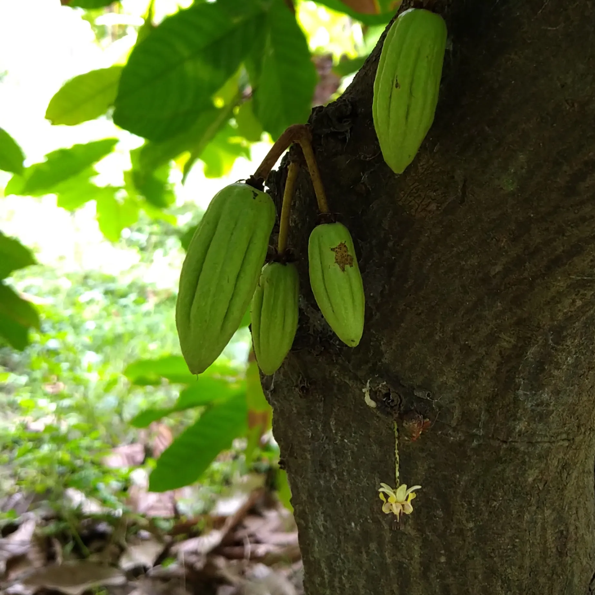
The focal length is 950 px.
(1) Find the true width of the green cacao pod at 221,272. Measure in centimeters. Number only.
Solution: 2.9
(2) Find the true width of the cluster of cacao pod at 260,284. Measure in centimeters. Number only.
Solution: 7.4
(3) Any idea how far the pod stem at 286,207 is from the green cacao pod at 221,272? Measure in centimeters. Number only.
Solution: 4.3
